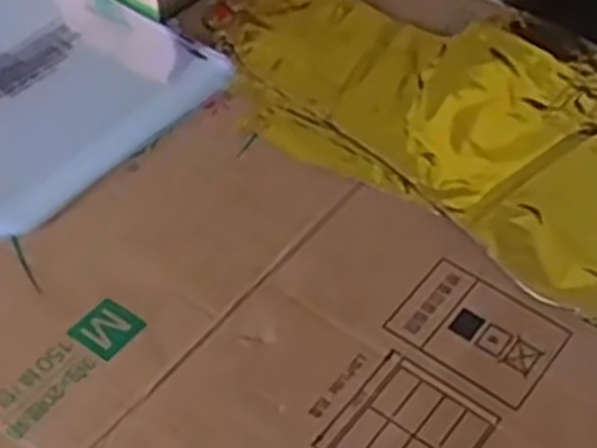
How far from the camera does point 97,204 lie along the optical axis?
0.611m

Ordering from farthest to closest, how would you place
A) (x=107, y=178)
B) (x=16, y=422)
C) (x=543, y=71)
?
(x=543, y=71)
(x=107, y=178)
(x=16, y=422)

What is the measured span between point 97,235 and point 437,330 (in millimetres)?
220

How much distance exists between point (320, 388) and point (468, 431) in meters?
0.085

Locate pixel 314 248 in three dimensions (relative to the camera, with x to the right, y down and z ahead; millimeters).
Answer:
(10, 16, 583)

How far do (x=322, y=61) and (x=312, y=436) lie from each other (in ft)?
1.019

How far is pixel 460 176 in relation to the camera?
63.3 cm

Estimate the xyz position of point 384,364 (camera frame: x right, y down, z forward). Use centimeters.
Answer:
(4.9, 8.0, 52.9)

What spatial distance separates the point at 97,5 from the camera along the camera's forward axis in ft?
2.606

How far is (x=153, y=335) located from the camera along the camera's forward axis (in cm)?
54.1

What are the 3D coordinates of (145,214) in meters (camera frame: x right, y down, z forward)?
(-0.099, -0.005, 0.612)

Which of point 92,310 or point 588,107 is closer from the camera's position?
point 92,310

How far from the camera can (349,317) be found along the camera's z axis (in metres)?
0.554

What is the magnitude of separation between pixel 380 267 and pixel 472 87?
0.172 metres

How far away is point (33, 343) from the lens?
1.763 ft

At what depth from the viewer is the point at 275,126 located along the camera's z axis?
0.660 meters

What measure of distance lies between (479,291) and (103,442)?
0.780 feet

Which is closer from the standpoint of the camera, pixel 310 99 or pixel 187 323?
pixel 187 323

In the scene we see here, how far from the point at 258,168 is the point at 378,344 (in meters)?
0.161

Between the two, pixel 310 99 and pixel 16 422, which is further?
pixel 310 99

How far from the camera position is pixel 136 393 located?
512 millimetres

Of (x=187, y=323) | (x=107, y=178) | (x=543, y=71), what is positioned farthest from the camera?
(x=543, y=71)

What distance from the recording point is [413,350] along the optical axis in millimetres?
538
